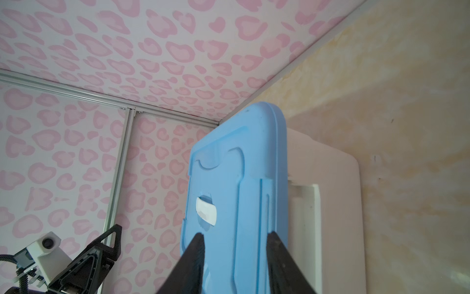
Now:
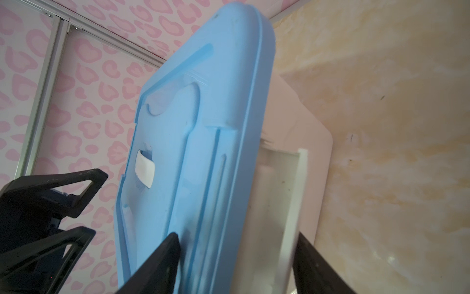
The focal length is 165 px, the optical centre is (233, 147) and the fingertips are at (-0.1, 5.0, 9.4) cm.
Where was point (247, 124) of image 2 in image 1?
[278, 174]
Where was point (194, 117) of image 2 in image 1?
[242, 171]
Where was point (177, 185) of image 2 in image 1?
[237, 220]
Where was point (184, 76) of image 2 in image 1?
[229, 143]
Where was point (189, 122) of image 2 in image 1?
[239, 175]
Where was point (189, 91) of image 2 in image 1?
[235, 154]
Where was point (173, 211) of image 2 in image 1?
[237, 241]
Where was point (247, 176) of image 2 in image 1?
[284, 207]
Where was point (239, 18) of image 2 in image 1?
[262, 116]
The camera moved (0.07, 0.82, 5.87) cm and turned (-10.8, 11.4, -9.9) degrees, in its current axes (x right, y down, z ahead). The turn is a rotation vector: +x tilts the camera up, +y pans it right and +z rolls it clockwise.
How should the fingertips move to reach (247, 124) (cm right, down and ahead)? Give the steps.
Same point in image 1: (278, 174)
Lens distortion: small, but non-square pixels can throw off triangulation
Depth by eye ≈ 7.7 cm
Right of the camera = (x − centre x) × depth ÷ focal length = (247 − 233) × 7.7 ÷ 165 = 0.7 cm
Down from the camera = (y − centre y) × depth ÷ focal length = (124 − 147) × 7.7 ÷ 165 = -1.1 cm
From the fingertips = (right, down, depth) − fingertips = (0.7, -1.1, 7.7) − (-0.1, 5.0, 9.4) = (0.8, -6.1, -1.7) cm
Is that point where the fingertips would close? no
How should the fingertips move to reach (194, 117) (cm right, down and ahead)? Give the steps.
Same point in image 1: (242, 171)
Lens distortion: small, but non-square pixels can throw off triangulation
Depth by eye ≈ 11.0 cm
Right of the camera ≈ -2.6 cm
Down from the camera ≈ -1.8 cm
From the fingertips = (right, down, depth) − fingertips = (-2.6, -1.8, 11.0) − (-0.1, 5.0, 9.4) = (-2.5, -6.8, 1.6) cm
Is that point where the fingertips would close? no
